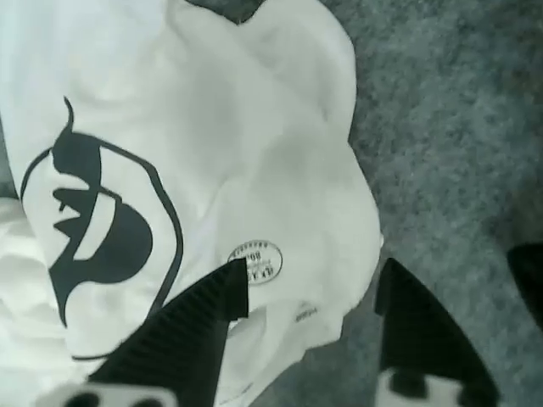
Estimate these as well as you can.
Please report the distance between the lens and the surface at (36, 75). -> 187mm
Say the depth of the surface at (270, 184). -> 182mm
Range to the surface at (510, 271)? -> 194mm
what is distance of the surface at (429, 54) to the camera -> 185mm
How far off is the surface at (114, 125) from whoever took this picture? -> 184mm
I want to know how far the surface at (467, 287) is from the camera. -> 196mm
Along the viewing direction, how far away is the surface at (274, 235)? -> 181mm
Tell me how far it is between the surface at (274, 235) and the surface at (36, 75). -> 140mm
